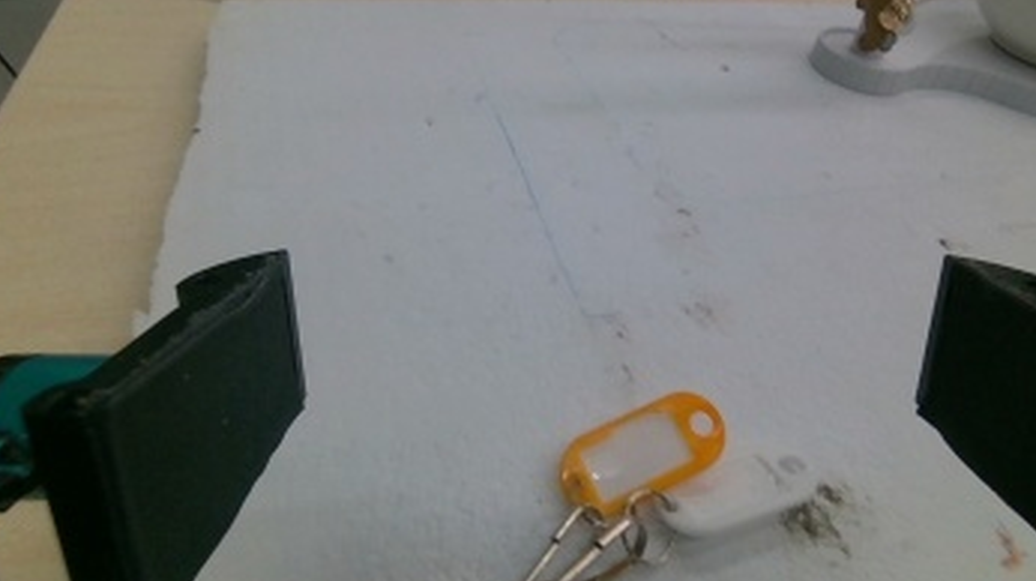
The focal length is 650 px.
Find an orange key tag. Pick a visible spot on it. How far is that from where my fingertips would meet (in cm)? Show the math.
Where the fingertips would meet: pixel (600, 285), depth ≈ 11.4 cm
Orange key tag: pixel (657, 444), depth ≈ 17.7 cm
Forward = object depth - fingertip depth = 17.7 - 11.4 = 6.3 cm
Right of the fingertips ≈ 2.1 cm
Down from the fingertips ≈ 4.8 cm
Straight-line distance = sqrt(forward^2 + right^2 + down^2) = sqrt(6.3^2 + 2.1^2 + 4.8^2) = 8.2 cm
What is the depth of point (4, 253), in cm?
23.7
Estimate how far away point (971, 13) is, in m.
0.459
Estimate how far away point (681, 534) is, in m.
0.166
